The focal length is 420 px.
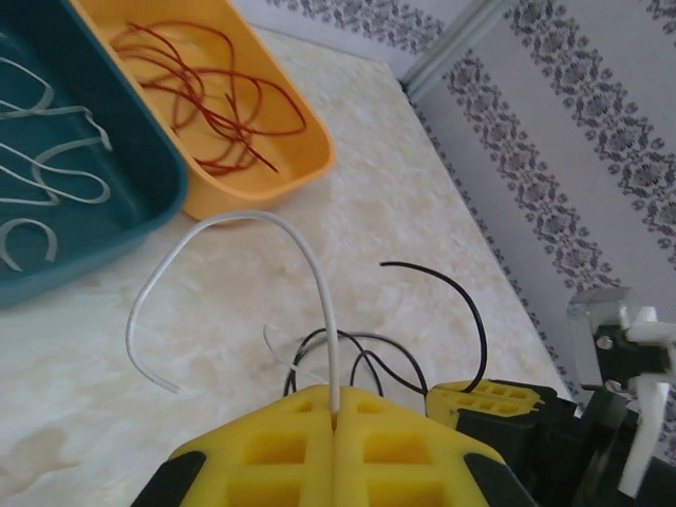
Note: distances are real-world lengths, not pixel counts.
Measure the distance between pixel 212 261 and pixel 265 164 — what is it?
0.431 feet

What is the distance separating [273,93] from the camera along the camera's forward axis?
1.379 ft

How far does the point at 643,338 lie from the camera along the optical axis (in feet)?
0.531

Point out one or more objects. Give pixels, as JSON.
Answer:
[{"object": "white cable", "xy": [254, 214]}]

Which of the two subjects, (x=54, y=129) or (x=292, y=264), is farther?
(x=292, y=264)

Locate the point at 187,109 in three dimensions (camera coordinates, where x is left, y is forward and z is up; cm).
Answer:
(13.8, 39.8, 14.2)

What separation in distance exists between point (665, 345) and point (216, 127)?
378 millimetres

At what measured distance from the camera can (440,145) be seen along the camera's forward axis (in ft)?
2.530

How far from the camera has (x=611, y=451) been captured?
0.606ft

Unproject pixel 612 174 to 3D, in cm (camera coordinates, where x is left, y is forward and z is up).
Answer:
(-39.7, 58.0, 11.6)

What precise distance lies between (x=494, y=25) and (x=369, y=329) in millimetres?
566

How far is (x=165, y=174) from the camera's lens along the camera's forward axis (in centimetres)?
29.3

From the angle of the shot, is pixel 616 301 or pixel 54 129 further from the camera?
pixel 54 129

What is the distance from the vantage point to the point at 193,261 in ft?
1.094

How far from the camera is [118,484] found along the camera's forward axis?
239 mm

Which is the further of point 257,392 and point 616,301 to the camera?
point 257,392

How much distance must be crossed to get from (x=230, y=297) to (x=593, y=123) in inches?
22.39

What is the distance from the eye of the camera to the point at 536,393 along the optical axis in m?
0.230
